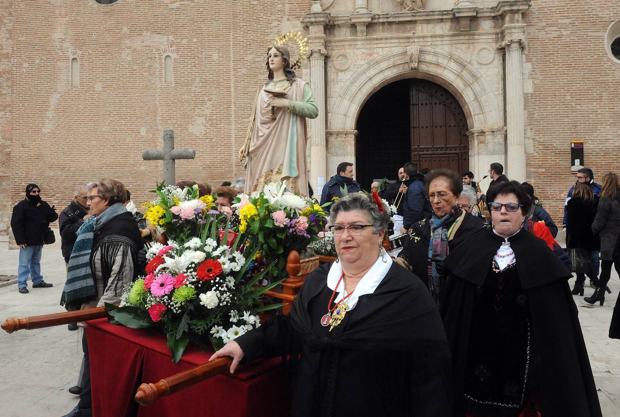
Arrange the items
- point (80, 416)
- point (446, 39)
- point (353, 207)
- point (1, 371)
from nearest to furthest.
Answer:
point (353, 207)
point (80, 416)
point (1, 371)
point (446, 39)

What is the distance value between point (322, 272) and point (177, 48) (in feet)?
43.1

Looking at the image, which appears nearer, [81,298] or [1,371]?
[81,298]

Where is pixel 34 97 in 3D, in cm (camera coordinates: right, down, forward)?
(-853, -342, 1468)

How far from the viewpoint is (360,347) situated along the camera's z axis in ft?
6.44

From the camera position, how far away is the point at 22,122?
14797 millimetres

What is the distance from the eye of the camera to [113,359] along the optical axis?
2.71 meters

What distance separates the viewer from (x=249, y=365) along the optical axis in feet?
7.55

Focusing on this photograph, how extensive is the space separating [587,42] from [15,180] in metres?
17.1

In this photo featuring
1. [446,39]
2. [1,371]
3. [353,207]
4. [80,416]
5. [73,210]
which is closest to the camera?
[353,207]

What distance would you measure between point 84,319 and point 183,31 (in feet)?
41.8

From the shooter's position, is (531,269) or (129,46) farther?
(129,46)

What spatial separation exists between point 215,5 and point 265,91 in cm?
1023

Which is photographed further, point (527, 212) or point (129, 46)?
point (129, 46)

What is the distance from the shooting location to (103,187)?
147 inches

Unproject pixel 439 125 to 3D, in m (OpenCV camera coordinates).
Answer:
(3.60, -2.31, 13.20)

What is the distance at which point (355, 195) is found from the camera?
7.57 ft

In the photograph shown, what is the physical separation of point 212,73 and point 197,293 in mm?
12106

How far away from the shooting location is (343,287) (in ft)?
7.24

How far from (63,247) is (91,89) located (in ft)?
32.7

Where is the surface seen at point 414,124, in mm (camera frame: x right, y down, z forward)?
(2929, -2347, 13250)

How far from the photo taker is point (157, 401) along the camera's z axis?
8.21 feet

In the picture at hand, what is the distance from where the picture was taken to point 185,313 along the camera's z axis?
2.52 m
